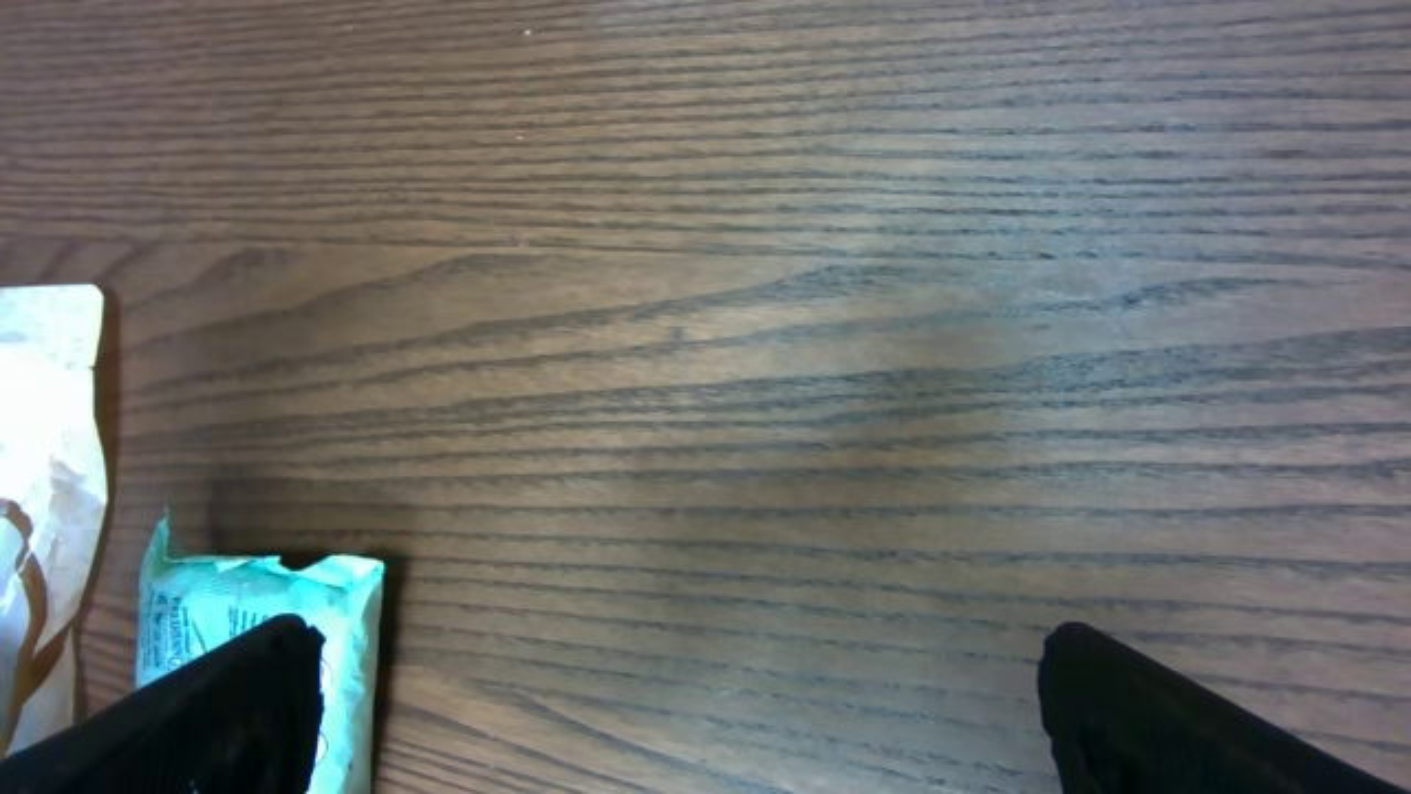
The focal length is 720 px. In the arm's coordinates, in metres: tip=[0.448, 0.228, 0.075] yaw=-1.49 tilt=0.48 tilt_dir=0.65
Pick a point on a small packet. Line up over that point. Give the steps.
Small packet: pixel (208, 596)
Spot straight below the gripper: (792, 530)
Gap right in the image ≈ -0.155 m
Gap up in the image ≈ -0.024 m
Image right, in the arm's axes = (cos(yaw), sin(yaw)) = (cos(-1.49), sin(-1.49)) = (0.081, -0.997)
Image up, in the arm's axes = (-sin(yaw), cos(yaw)) = (0.997, 0.081)
Move = gap right × image right + gap up × image up = -0.155 × (0.081, -0.997) + (-0.024) × (0.997, 0.081) = (-0.036, 0.153) m
Goal = tip + move = (0.448, 0.228) + (-0.036, 0.153) = (0.412, 0.381) m
Distance to move = √((-0.036)² + 0.153²) = 0.157 m
Lined up already (within 0.02 m)? 0.157 ≥ 0.02, so no
